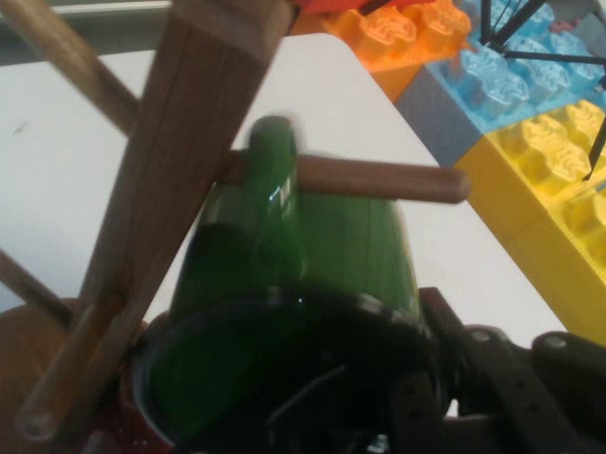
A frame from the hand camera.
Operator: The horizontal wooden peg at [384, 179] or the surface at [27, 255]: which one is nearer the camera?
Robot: the horizontal wooden peg at [384, 179]
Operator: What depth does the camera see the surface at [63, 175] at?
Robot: about 17.3 in
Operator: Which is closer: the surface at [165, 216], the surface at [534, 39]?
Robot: the surface at [165, 216]
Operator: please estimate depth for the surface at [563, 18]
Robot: about 50.0 in
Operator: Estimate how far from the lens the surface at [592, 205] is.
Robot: about 33.2 in
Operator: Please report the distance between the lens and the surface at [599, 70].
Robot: about 45.3 in
